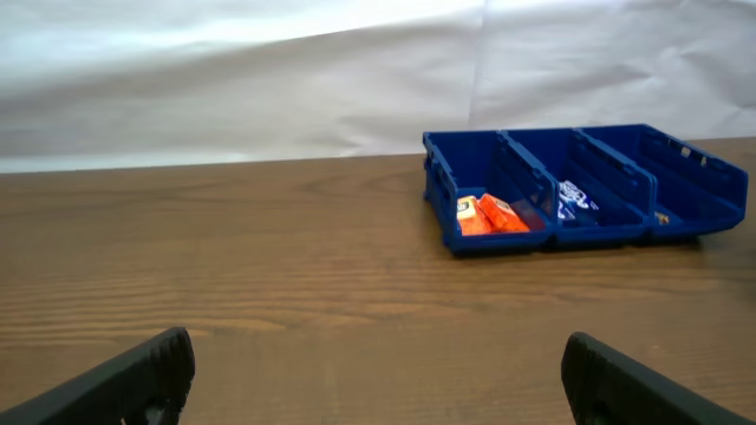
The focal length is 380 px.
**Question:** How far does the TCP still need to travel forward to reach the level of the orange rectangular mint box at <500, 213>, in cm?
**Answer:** 28.7 cm.

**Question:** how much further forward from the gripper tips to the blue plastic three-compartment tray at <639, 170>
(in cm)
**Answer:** 30.0 cm.

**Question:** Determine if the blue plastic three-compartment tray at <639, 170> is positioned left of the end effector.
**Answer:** Nope.

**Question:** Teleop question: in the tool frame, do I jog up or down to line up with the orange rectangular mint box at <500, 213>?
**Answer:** Down.

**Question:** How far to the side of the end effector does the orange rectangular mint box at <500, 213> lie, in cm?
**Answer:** Right 11.5 cm.

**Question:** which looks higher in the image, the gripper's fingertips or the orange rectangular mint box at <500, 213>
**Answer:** The orange rectangular mint box at <500, 213>.

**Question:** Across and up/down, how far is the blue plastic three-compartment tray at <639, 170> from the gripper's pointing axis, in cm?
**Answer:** Right 24.7 cm, down 5.5 cm.

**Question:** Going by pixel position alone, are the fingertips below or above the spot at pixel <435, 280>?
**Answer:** Below.

